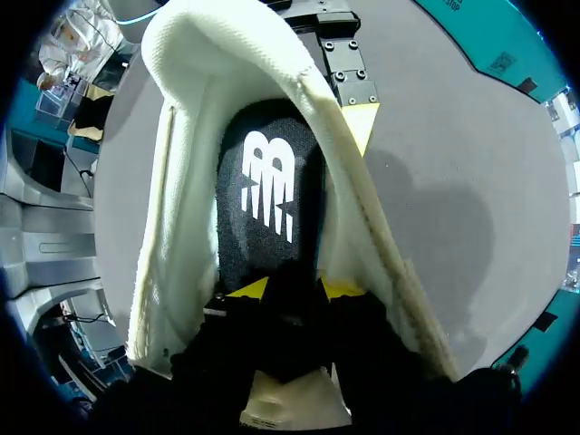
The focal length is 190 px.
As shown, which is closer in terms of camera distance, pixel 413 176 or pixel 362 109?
pixel 362 109

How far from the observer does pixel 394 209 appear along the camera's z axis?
124 mm

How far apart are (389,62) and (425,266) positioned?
186mm

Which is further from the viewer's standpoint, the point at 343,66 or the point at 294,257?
the point at 294,257

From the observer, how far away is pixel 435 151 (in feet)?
0.39

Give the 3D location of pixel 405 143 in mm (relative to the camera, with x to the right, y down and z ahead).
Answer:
(86, -50, 125)

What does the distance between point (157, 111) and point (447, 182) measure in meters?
0.32

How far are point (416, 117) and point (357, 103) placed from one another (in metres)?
0.09

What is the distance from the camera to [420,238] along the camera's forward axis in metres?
0.12

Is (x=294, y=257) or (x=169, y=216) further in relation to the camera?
(x=294, y=257)

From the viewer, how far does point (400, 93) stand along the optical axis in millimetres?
127

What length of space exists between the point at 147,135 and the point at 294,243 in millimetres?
225

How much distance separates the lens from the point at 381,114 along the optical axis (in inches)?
5.10

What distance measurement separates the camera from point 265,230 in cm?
11.1

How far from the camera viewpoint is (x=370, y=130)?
0.09 meters

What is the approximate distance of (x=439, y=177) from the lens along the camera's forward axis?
118 mm

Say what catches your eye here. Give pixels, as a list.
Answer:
- insole (267, 194)

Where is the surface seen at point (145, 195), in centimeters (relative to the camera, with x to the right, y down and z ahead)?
(-16.7, -1.5, 16.8)
